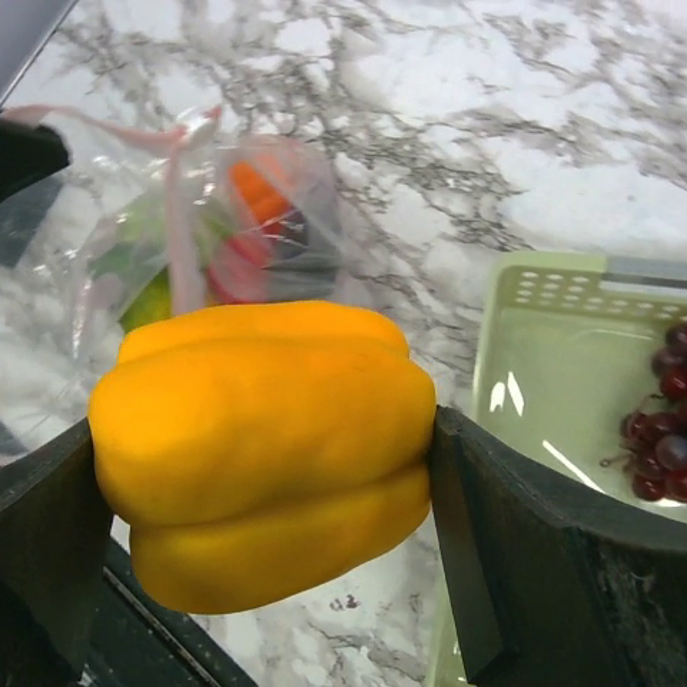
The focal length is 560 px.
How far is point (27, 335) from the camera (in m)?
0.531
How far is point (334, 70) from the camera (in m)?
0.495
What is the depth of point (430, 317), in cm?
43.1
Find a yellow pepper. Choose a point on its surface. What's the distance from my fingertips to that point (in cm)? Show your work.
Where the fingertips would meet: pixel (284, 421), depth: about 14.9 cm
Yellow pepper: pixel (265, 445), depth: about 11.4 cm
Forward = object depth - fingertip depth = 11.4 - 14.9 = -3.5 cm
Right of the fingertips: about -0.2 cm
Down from the fingertips: about 0.0 cm
Total distance = sqrt(forward^2 + right^2 + down^2) = sqrt((-3.5)^2 + (-0.2)^2 + 0.0^2) = 3.5 cm
